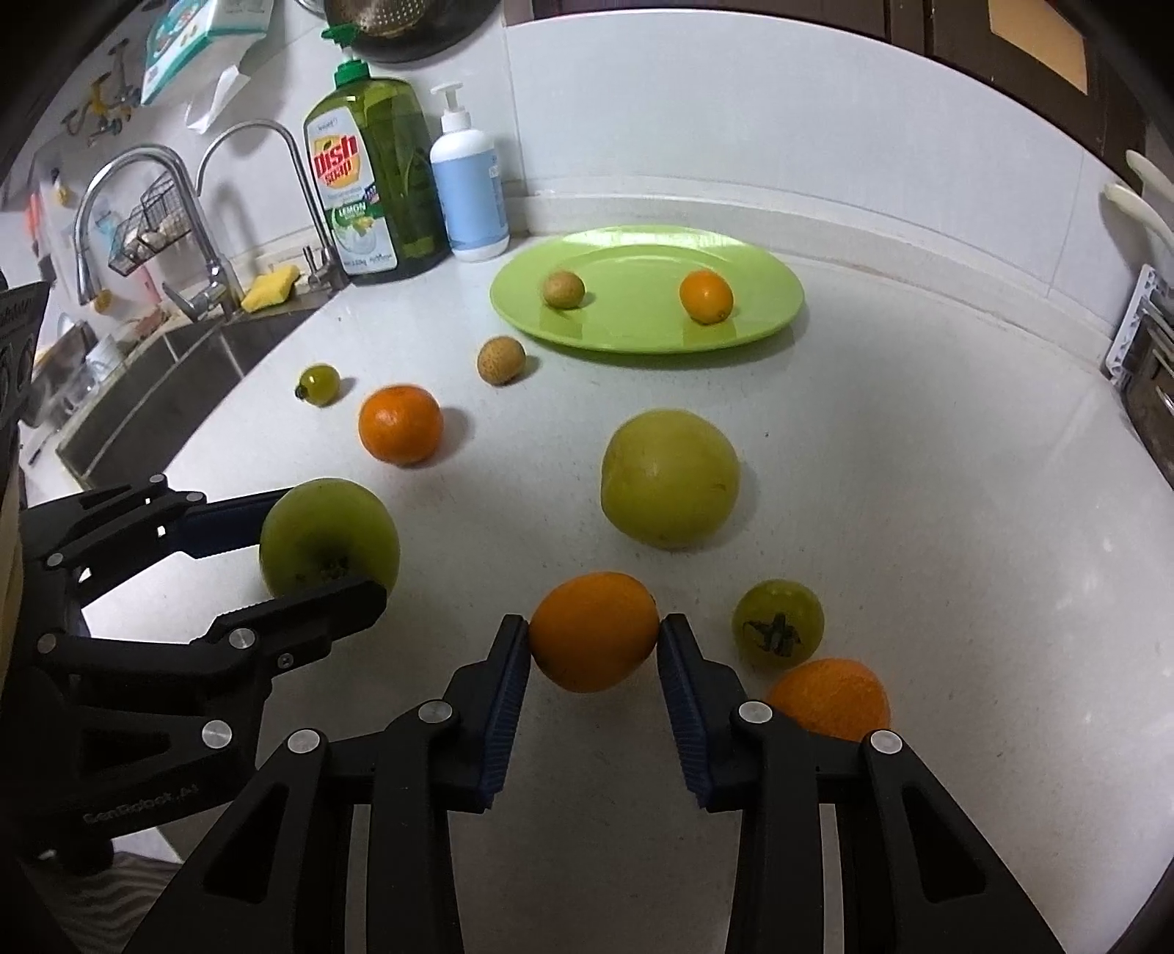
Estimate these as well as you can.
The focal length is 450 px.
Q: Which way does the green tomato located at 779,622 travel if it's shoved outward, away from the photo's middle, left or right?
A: right
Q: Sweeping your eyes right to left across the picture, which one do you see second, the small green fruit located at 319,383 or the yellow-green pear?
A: the small green fruit
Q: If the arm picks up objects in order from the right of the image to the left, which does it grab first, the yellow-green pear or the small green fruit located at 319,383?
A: the yellow-green pear
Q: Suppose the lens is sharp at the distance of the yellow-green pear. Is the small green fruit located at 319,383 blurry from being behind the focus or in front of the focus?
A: behind the focus
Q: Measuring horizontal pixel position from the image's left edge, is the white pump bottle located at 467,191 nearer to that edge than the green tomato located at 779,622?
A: yes
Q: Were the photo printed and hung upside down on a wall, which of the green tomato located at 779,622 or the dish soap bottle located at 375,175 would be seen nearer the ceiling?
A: the green tomato
